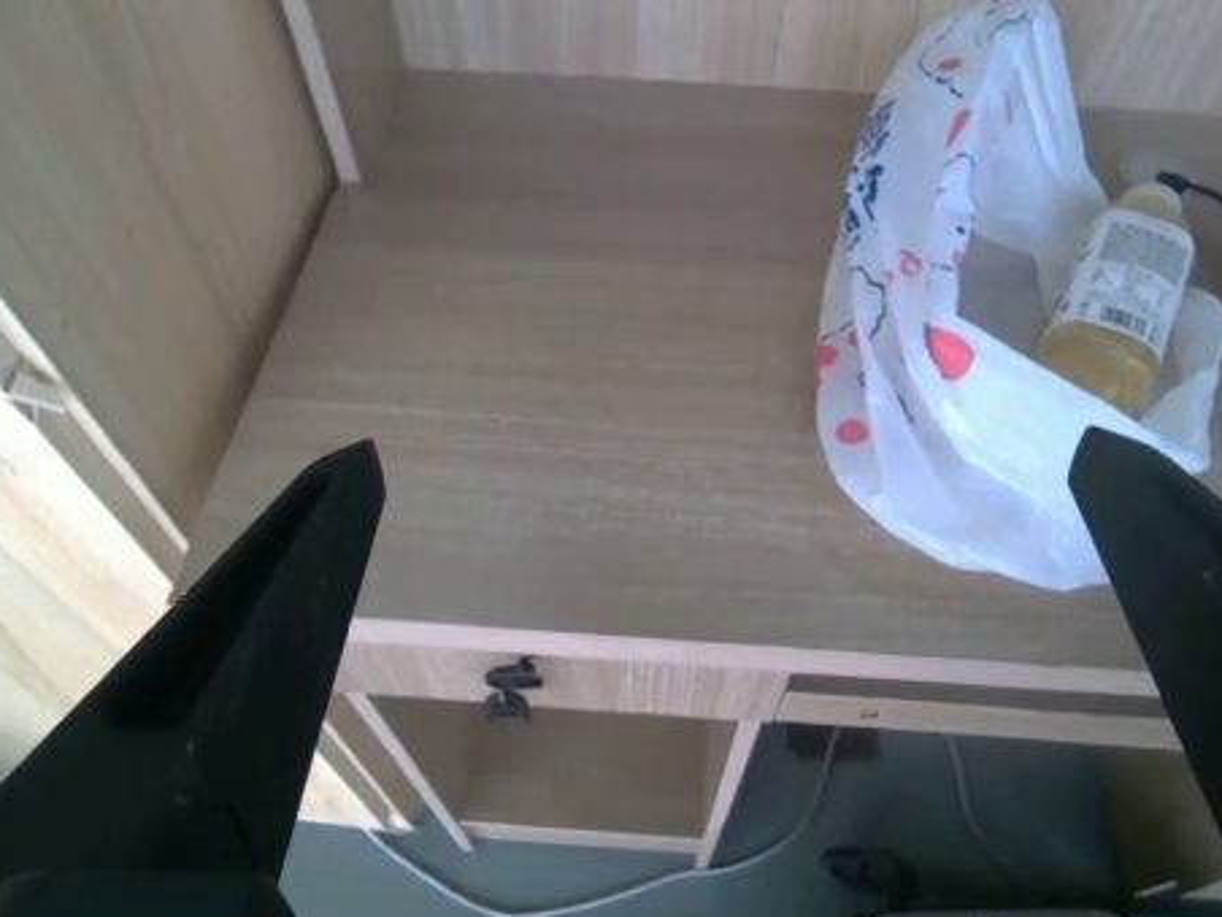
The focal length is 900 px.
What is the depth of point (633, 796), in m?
0.999
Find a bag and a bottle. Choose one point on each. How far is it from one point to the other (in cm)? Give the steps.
Bag: pixel (950, 420), depth ≈ 42.9 cm
Bottle: pixel (1107, 339), depth ≈ 48.3 cm
Offset across the image ≈ 11.6 cm
Depth offset = 48.3 - 42.9 = 5.4 cm
Straight-line distance = √(offset across the image² + depth offset²) = √(11.6² + 5.4²) = 12.8 cm
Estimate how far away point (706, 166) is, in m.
0.649
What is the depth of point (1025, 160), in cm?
58.4
